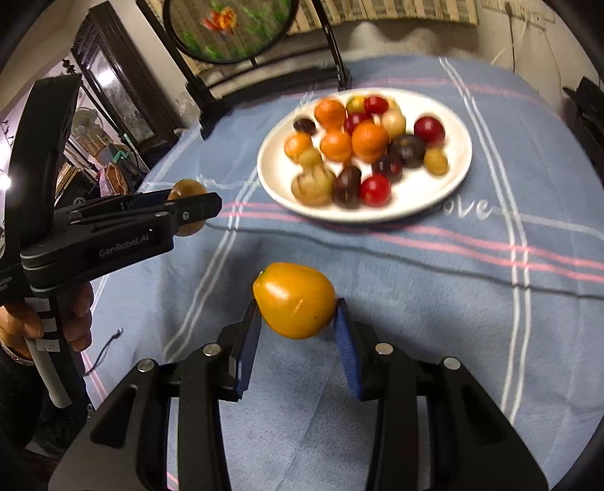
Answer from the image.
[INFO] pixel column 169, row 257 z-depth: 11.5 in.
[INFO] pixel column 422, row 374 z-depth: 2.5 in.
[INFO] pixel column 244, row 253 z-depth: 9.8 in.
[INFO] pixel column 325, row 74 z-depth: 14.5 in.
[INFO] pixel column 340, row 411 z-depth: 5.4 in.
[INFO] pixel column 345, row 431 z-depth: 5.0 in.
